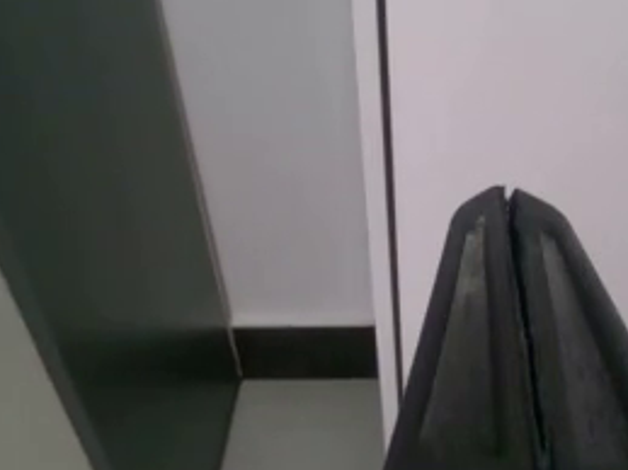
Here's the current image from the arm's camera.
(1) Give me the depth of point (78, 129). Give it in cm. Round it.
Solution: 48 centimetres
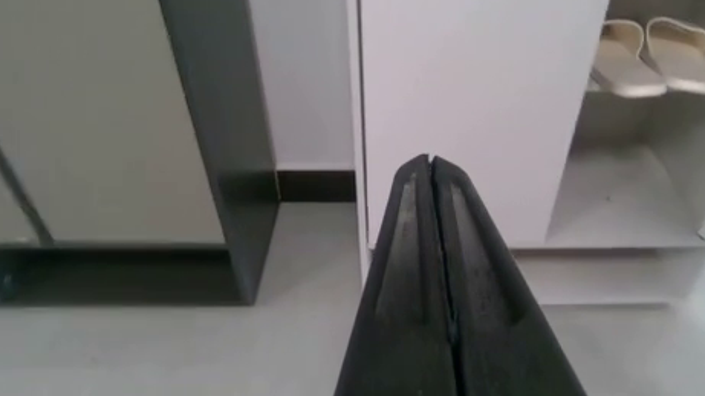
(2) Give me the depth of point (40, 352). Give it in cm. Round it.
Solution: 78 centimetres
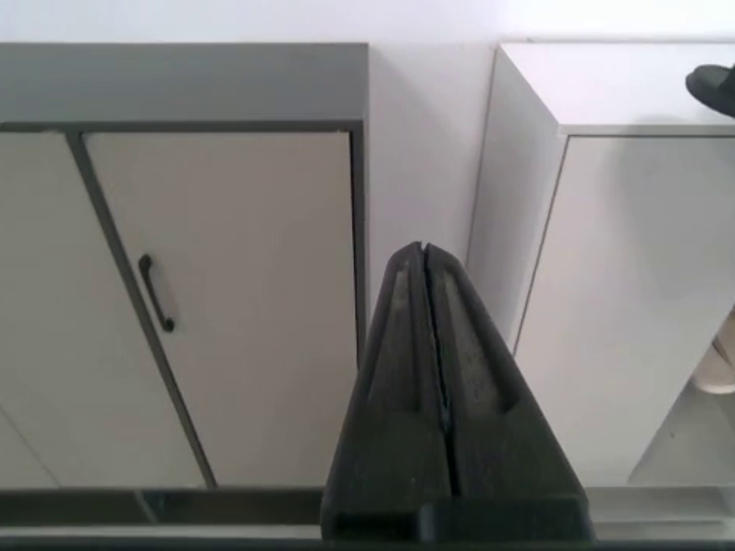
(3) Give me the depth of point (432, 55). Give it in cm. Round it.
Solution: 66 centimetres
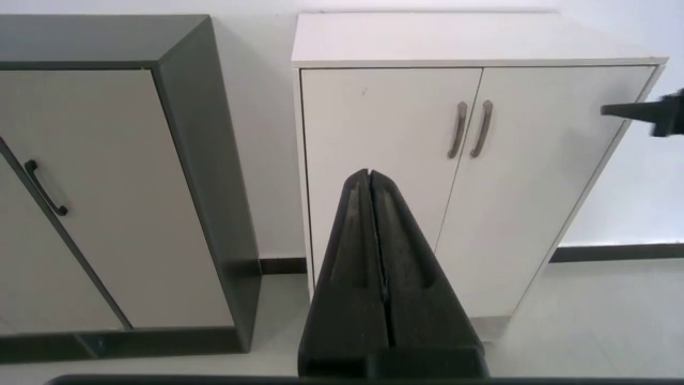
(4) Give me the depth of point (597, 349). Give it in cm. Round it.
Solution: 97 centimetres
